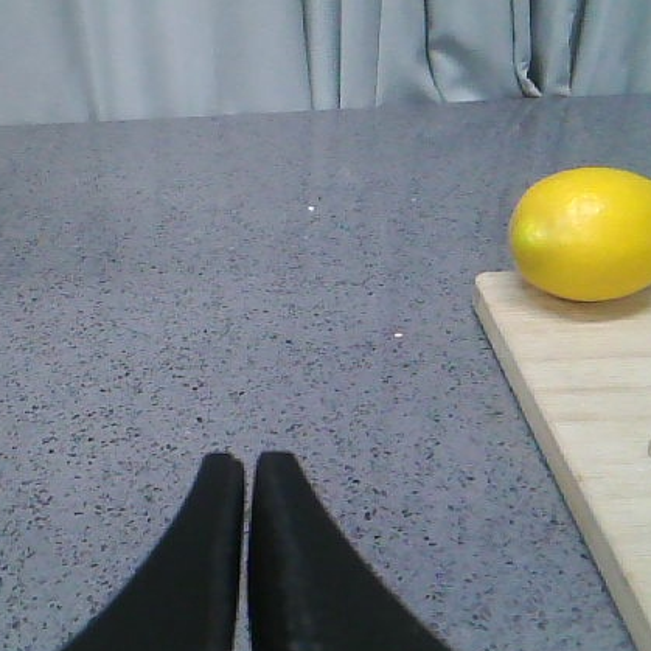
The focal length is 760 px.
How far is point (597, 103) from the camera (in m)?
0.675
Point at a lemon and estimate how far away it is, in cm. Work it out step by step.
Position in the image: (595, 232)
Edges: (595, 167), (595, 300)
Size in pixels = 300 - 167 = 133 px
Real size ≈ 6.2 cm
Distance = focal length * real size / size in pixels = 760 * 6.2 / 133 = 35.4 cm
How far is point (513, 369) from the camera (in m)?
0.349
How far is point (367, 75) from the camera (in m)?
0.683
